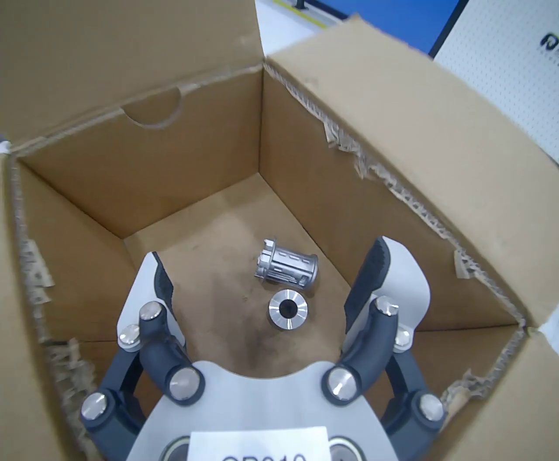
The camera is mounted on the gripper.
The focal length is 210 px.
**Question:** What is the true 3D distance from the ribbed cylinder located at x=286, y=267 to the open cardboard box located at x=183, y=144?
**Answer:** Roughly 16.9 cm.

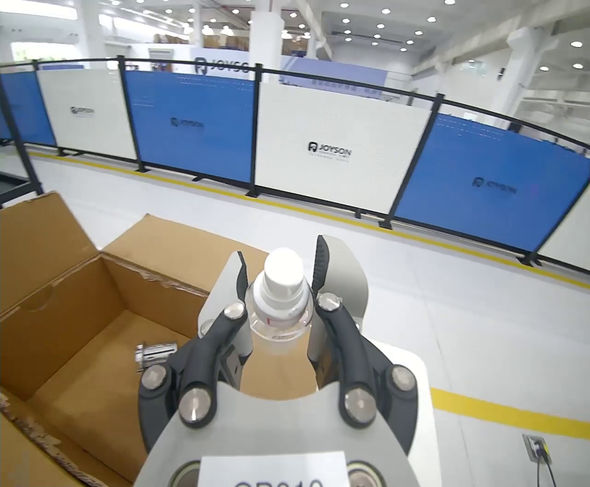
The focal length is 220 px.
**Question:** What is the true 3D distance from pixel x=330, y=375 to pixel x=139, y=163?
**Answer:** Roughly 307.0 cm.

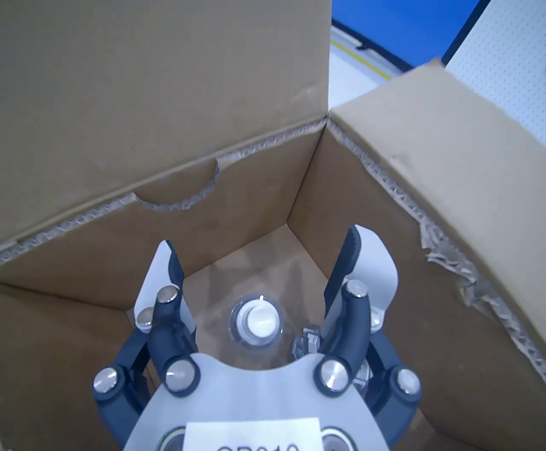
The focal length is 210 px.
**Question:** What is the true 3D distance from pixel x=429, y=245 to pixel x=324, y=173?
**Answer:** Roughly 9.3 cm.

